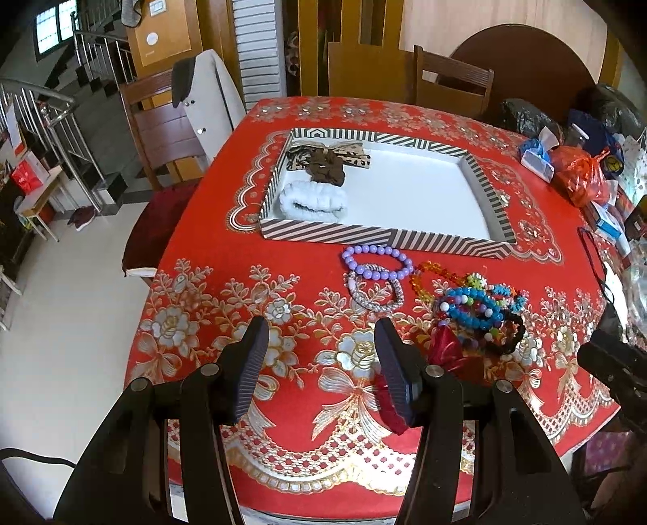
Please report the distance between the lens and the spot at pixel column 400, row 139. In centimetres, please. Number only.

38.1

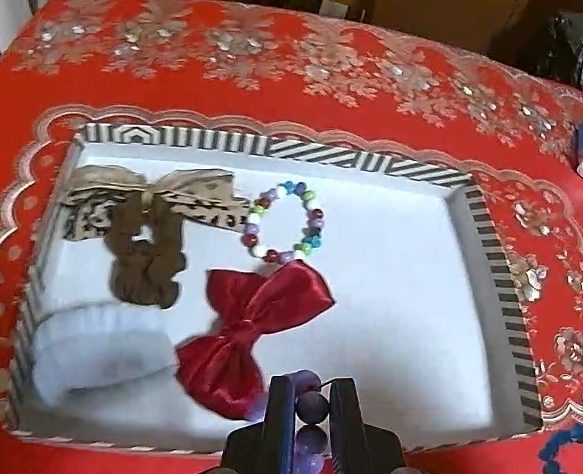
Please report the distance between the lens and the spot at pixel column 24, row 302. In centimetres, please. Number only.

22.3

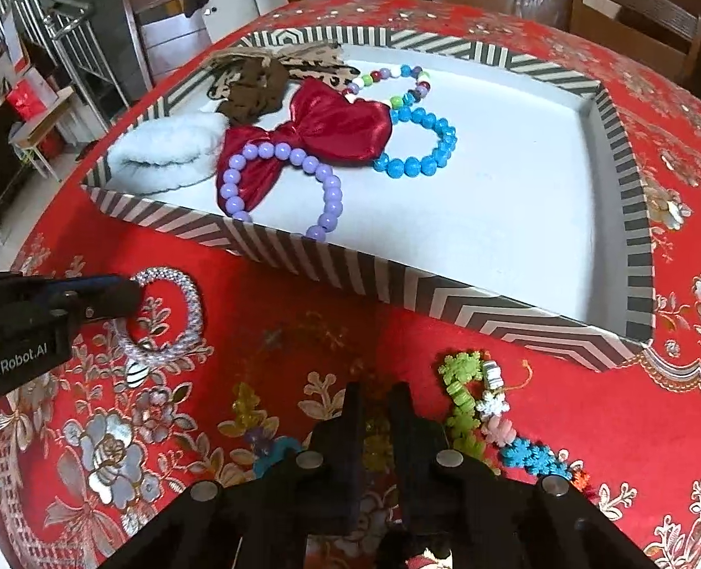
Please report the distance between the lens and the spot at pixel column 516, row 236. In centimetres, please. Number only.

15.5

